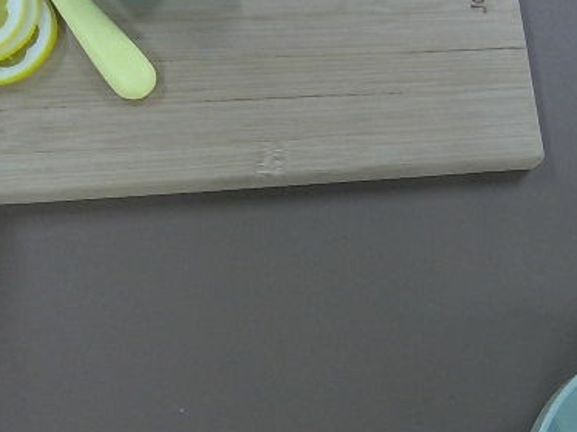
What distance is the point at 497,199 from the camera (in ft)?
1.24

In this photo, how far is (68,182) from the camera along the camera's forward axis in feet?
1.15

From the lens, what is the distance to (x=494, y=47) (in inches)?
15.00

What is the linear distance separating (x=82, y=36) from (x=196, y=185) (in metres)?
0.09

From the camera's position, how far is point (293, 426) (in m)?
0.34

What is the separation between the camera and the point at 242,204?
0.37 meters

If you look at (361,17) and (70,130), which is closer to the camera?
(70,130)

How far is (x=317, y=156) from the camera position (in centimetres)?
36.0

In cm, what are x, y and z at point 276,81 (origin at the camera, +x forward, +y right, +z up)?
(36.8, -0.6, 6.8)

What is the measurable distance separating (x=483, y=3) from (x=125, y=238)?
226 millimetres

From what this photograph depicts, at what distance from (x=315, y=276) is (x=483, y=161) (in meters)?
0.11

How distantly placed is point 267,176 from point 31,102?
117 millimetres

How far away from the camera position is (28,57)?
35.4 cm

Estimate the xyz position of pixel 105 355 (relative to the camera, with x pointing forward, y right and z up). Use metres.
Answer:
(0.347, -0.086, -0.066)

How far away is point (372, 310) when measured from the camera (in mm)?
359

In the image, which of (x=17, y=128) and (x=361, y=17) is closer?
(x=17, y=128)

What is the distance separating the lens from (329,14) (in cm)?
37.8

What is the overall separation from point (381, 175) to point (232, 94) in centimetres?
8.5

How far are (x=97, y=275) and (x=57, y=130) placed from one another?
7.2cm

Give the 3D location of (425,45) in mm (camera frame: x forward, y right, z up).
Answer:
(378, 72, 90)
